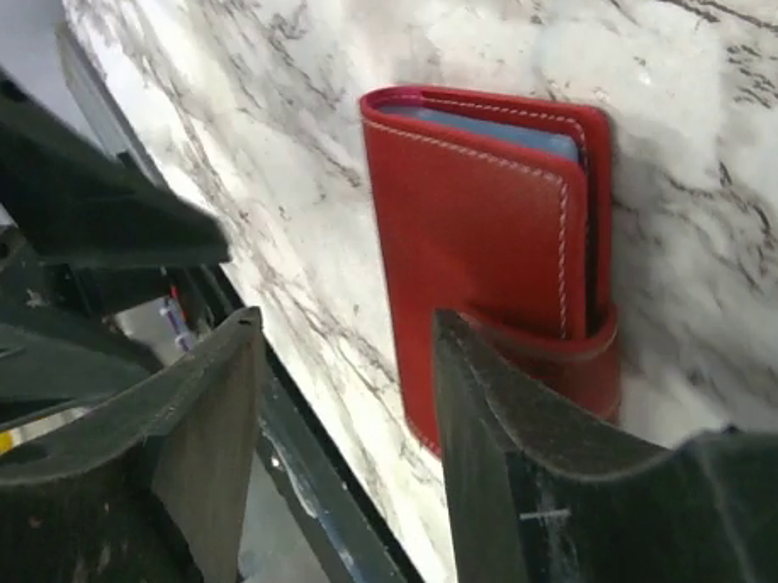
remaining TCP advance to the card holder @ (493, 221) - 0.010 m.
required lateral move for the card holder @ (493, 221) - Right.
